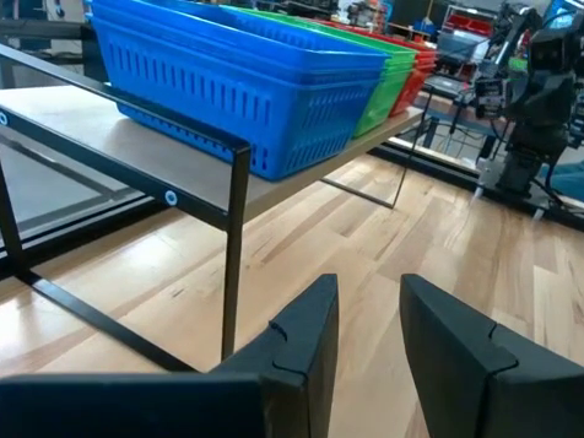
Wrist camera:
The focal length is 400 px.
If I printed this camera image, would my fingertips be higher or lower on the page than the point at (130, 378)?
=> higher
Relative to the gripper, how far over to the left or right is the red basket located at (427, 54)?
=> right 7.9 centimetres
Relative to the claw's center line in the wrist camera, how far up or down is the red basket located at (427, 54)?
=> up 8.0 centimetres
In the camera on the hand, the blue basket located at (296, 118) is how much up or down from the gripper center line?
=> up 3.8 centimetres
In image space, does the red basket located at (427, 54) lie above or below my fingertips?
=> above
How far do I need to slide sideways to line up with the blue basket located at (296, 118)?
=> left 3.1 centimetres
